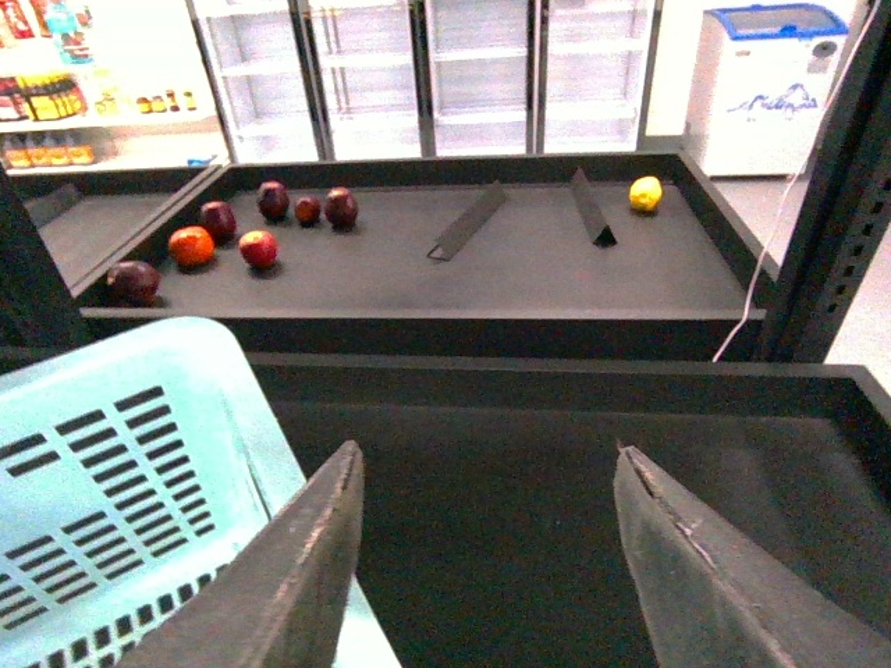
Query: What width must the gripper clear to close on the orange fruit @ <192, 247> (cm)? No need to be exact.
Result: 9 cm
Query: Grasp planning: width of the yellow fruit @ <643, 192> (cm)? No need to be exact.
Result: 7 cm
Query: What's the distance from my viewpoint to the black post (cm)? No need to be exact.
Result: 61 cm
